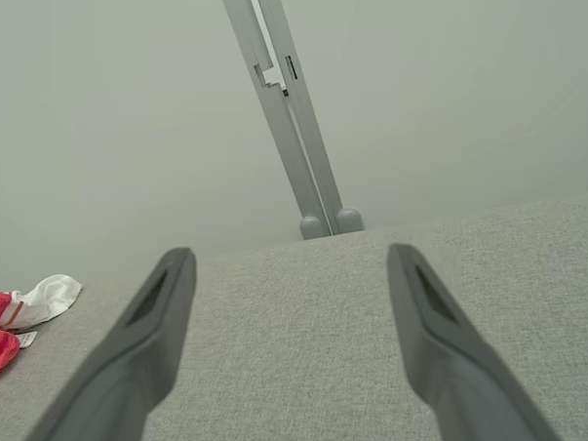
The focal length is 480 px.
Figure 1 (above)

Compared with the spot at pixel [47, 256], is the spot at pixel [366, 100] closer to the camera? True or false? true
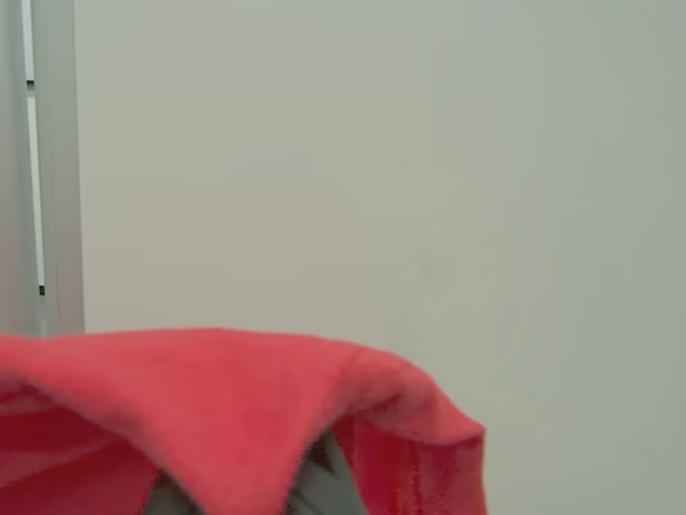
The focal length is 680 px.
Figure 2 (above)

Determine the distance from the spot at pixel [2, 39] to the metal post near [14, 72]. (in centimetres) 2.1
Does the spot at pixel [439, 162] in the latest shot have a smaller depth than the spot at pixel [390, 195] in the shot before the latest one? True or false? true
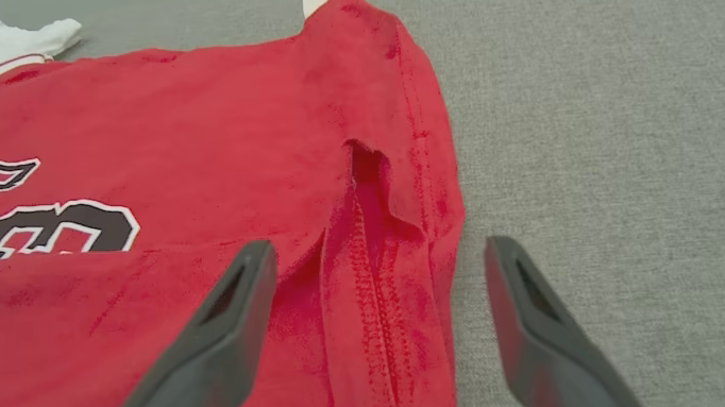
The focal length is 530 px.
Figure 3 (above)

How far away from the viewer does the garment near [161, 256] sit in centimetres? 20.9
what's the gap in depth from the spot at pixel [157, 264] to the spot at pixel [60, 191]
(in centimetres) 4.8
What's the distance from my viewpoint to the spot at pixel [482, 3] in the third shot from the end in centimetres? 63.2
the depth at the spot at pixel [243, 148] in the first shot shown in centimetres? 79.6
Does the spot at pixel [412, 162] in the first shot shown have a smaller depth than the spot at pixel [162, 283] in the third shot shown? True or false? false
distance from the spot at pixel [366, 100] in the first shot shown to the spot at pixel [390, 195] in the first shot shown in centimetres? 16.4
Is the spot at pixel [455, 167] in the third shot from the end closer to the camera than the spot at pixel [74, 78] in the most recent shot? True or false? false
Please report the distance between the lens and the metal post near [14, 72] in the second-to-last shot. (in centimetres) 41.5
